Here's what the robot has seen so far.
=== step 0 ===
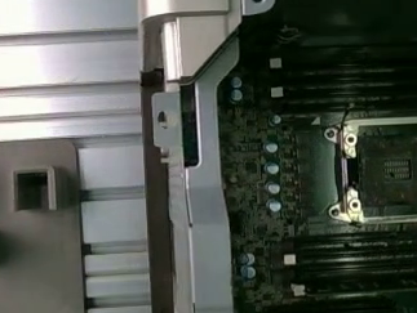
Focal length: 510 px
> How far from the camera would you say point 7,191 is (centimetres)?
approx. 36.0 cm
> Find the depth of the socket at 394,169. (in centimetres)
approx. 38.1 cm
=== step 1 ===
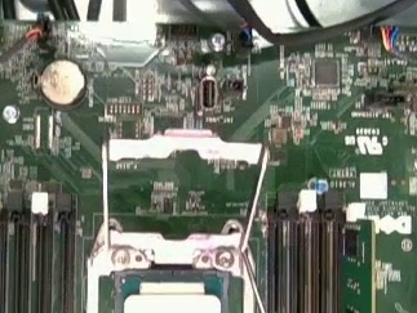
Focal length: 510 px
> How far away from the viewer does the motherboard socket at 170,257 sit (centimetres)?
approx. 22.7 cm
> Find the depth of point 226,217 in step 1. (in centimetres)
approx. 23.8 cm
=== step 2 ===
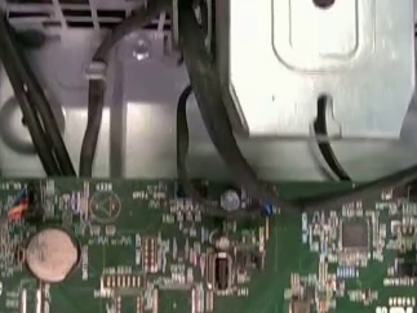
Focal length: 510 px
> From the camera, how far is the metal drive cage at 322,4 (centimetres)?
approx. 13.5 cm
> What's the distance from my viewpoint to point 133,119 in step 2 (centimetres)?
approx. 22.0 cm
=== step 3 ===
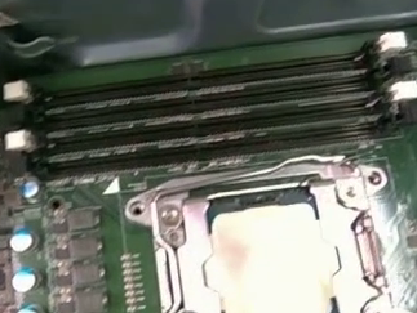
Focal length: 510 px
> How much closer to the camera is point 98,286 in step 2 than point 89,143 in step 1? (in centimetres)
3.1 cm
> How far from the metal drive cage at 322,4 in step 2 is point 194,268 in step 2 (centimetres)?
approx. 11.5 cm
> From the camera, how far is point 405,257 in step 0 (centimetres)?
approx. 38.0 cm
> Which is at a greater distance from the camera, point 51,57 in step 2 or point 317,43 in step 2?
point 51,57 in step 2
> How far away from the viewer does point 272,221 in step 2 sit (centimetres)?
approx. 21.2 cm
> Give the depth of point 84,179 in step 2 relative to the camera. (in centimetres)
approx. 20.2 cm
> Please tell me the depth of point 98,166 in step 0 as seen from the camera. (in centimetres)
approx. 37.5 cm
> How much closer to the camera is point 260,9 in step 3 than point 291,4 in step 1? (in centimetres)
6.6 cm
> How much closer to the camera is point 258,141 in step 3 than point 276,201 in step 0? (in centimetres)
15.6 cm
